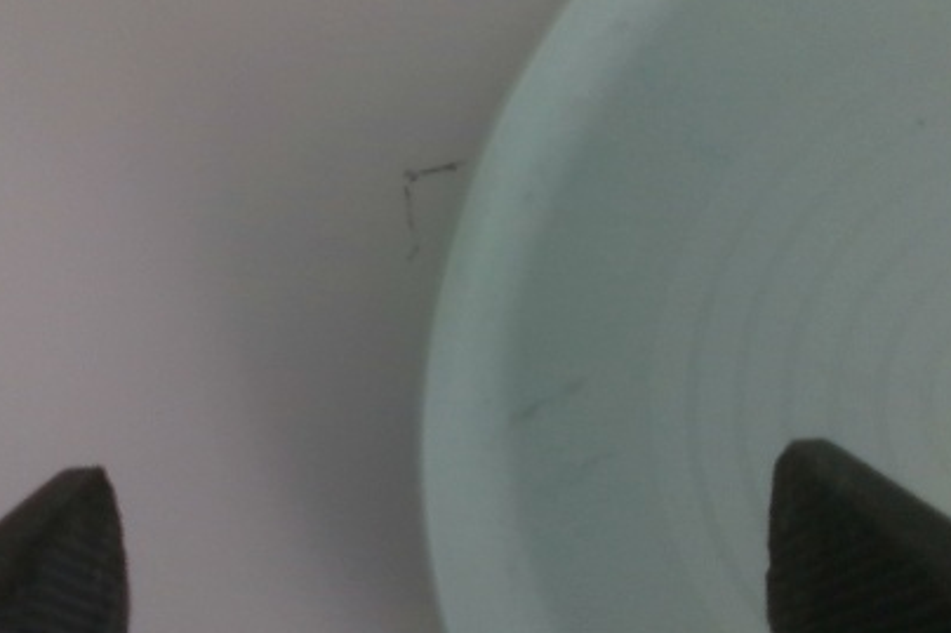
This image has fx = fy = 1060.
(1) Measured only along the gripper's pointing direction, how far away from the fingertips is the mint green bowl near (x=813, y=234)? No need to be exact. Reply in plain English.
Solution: The approach depth from the fingertips to the mint green bowl near (x=813, y=234) is about 63mm.
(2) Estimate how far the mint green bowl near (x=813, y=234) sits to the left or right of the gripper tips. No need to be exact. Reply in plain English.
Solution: With respect to the gripper tips, the lateral displacement of the mint green bowl near (x=813, y=234) is 60mm right.
